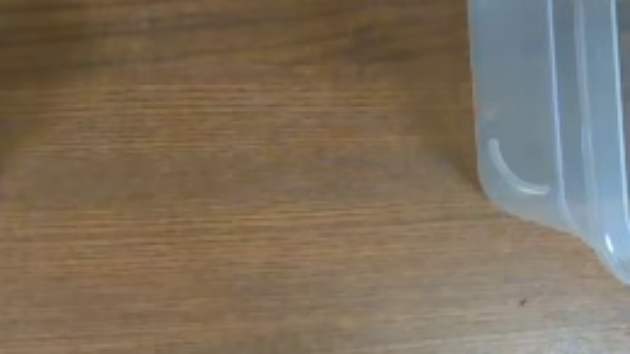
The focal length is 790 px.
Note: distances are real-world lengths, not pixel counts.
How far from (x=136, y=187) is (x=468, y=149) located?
0.129 m

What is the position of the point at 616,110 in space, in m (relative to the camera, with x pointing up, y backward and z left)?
(0.018, -0.215, -0.079)

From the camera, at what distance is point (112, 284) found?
28.4 centimetres

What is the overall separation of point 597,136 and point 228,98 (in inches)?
5.16

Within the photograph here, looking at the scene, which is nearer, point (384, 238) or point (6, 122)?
point (6, 122)

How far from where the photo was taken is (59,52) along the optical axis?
274mm

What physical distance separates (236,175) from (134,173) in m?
0.038

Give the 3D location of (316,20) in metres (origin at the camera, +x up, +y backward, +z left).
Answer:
(0.059, -0.296, 0.000)

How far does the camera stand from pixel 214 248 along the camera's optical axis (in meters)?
0.292

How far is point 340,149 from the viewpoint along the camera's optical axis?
0.301 meters

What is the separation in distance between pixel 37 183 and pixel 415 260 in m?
0.145

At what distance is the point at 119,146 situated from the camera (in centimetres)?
28.2

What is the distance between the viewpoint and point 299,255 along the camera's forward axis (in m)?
0.300

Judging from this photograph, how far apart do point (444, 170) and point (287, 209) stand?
6.4 cm

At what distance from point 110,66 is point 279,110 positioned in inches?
2.55

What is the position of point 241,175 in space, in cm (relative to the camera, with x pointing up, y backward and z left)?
(0.1, -29.3, 2.8)

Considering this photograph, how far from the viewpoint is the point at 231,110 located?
29.0cm

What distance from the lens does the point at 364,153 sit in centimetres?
30.4

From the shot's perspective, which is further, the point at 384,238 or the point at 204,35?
the point at 384,238

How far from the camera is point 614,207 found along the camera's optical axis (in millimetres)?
216
